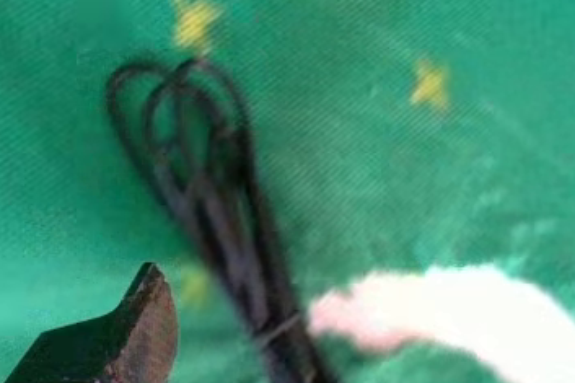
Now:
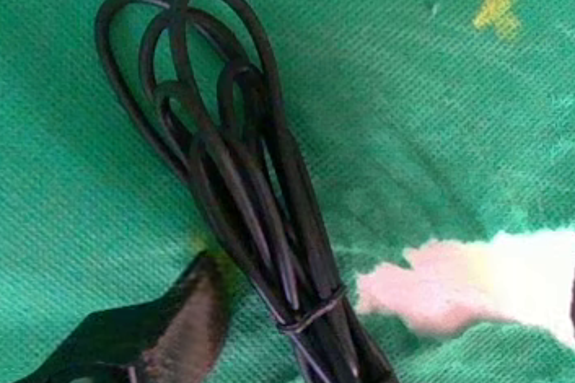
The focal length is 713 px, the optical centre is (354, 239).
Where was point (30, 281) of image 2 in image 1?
[38, 300]
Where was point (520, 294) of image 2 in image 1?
[449, 320]
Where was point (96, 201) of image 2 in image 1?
[98, 235]
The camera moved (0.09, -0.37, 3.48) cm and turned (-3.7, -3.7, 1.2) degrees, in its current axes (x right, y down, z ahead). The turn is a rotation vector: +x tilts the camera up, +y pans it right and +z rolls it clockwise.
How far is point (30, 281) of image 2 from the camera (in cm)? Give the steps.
Match in image 1: (38, 300)
Lens distortion: small
Corrected for the turn = (38, 300) rotated by (3.7, 3.7, -1.2) degrees = (93, 259)
Shift in x = 93 - 30 = 63 px
Pixels from centre = 93 - 354 = -261 px
Depth = (focal length * move right - pixels from centre * move ahead) / shift = (713 * 0.09 - (-261) * 3.48) / 63 = (64.17 - (-908.28)) / 63 = 972.45 / 63 = 15.4 cm
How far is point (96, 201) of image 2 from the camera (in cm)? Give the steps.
Match in image 1: (98, 235)
Lens distortion: small
Corrected for the turn = (98, 235) rotated by (3.7, 3.7, -1.2) degrees = (148, 194)
Shift in x = 148 - 96 = 52 px
Pixels from centre = 148 - 354 = -206 px
Depth = (focal length * move right - pixels from centre * move ahead) / shift = (713 * 0.09 - (-206) * 3.48) / 52 = (64.17 - (-716.88)) / 52 = 781.05 / 52 = 15.0 cm
